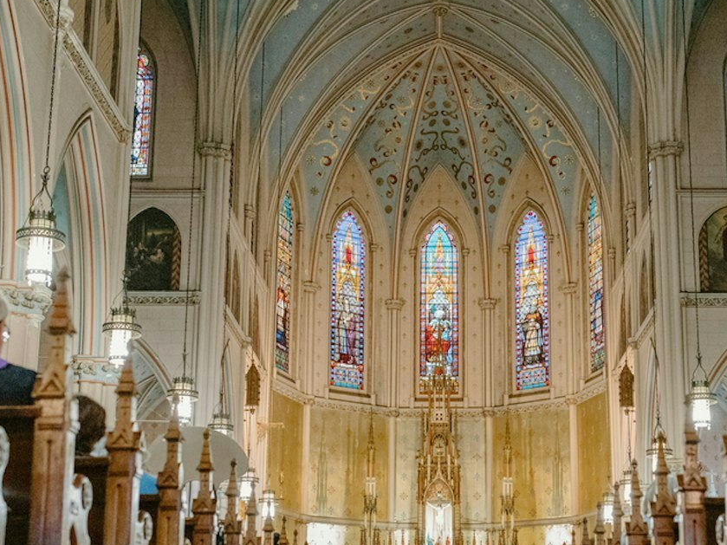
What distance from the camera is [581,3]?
26.2 meters

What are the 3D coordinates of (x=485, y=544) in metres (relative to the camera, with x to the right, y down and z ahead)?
(3.11, 6.93, 31.87)

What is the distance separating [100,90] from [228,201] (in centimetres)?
760

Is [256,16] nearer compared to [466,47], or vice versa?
[256,16]

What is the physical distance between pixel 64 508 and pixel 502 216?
28.9 m

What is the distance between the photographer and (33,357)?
556 inches

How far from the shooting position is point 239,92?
24706 mm

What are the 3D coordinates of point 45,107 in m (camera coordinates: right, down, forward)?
(-3.59, -1.85, 14.69)

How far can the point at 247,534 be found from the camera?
467 inches

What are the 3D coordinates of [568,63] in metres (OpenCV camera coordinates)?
(4.48, -4.55, 27.69)

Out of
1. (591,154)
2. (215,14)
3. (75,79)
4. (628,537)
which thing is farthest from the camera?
(591,154)

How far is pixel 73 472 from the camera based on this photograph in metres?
6.65

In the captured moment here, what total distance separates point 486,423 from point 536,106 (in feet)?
27.6

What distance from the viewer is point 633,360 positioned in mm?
26728

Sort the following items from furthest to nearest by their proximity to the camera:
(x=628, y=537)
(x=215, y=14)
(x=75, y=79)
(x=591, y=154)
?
(x=591, y=154) → (x=215, y=14) → (x=75, y=79) → (x=628, y=537)

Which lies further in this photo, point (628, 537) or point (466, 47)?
point (466, 47)

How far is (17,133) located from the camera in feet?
46.3

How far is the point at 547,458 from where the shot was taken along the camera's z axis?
3229 cm

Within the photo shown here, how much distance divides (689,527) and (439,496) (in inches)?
914

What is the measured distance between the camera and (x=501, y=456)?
108 feet

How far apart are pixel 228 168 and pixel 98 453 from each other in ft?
49.1

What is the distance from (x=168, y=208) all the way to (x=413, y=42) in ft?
30.0

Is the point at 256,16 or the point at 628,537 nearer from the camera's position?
the point at 628,537
